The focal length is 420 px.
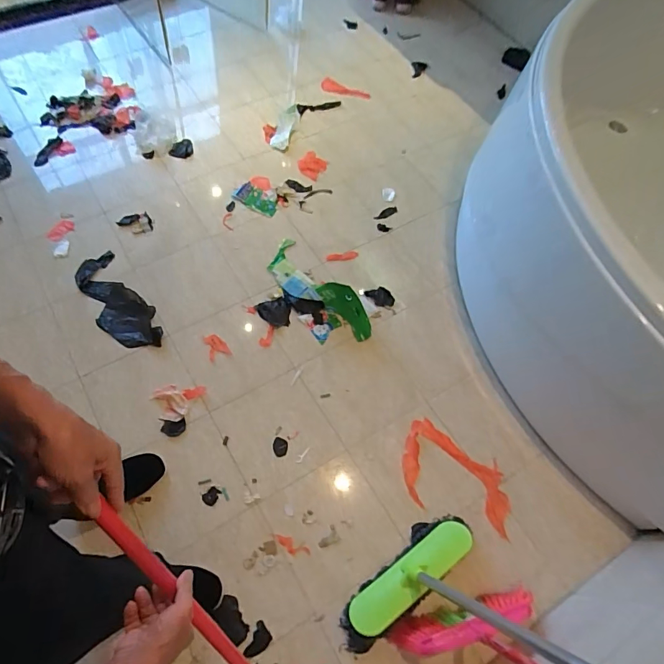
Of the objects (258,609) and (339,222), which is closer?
(258,609)

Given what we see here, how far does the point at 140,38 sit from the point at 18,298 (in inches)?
50.15

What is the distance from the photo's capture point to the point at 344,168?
1652mm

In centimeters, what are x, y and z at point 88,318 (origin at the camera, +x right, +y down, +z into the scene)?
(-78.4, -4.2, 124.5)

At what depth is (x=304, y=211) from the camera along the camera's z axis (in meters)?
1.557

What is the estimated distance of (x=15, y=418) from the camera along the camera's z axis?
1.099 feet

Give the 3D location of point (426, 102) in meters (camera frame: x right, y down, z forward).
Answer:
(0.345, -0.885, 1.723)

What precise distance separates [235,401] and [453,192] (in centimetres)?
106.1

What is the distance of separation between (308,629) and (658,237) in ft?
5.020

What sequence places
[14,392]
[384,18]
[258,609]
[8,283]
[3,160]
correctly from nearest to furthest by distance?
[14,392] → [258,609] → [8,283] → [3,160] → [384,18]

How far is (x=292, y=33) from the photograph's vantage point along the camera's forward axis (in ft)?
5.489

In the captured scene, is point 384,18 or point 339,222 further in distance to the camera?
point 384,18

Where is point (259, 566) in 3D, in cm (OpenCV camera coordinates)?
(-19.1, 60.0, 102.6)

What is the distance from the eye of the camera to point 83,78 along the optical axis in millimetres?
1513

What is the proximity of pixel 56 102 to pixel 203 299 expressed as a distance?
995 mm

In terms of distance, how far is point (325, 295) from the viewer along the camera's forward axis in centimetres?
131.9

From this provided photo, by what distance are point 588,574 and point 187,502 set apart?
1000 millimetres

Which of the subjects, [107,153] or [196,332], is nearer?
[196,332]

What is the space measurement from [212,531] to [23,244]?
111.2 centimetres

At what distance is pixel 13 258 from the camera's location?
1256 mm

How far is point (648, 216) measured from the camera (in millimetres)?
1461

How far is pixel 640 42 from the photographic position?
1315 mm

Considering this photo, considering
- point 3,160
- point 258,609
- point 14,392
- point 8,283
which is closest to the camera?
point 14,392
